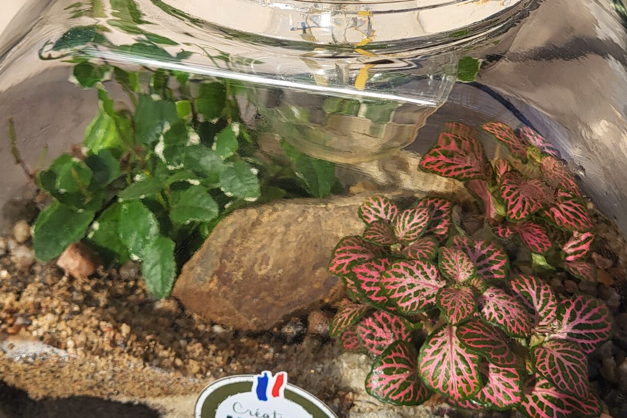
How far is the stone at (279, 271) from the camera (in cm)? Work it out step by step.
Edge pixels: (173, 286), (342, 286)
Actual size ≈ 5.7 cm
Apparent size = 342 - 173 = 169 px
Focal length ≈ 970 px
Depth = focal length * actual size / apparent size = 970 * 5.7 / 169 = 32.7 cm
